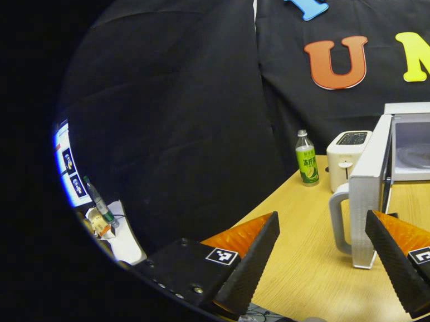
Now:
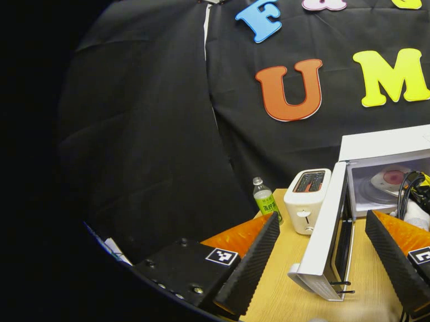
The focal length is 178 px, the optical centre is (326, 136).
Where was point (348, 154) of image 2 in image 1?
[392, 112]
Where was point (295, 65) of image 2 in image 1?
[342, 41]
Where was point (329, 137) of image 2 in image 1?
[370, 107]
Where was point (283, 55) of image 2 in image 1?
[331, 31]
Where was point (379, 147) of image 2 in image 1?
[420, 109]
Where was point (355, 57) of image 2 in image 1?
[397, 37]
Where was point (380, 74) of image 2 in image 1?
[420, 53]
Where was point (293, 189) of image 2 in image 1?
[336, 143]
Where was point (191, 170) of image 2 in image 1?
[232, 130]
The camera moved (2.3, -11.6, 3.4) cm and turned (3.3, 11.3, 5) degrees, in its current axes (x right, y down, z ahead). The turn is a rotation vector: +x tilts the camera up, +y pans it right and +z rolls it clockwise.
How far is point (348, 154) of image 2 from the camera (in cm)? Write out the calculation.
In image 1: (392, 112)
Lens distortion: too large to triangulate
Estimated depth ≈ 46.6 cm
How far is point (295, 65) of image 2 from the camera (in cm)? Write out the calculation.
In image 1: (342, 41)
Lens distortion: too large to triangulate
Estimated depth ≈ 72.5 cm
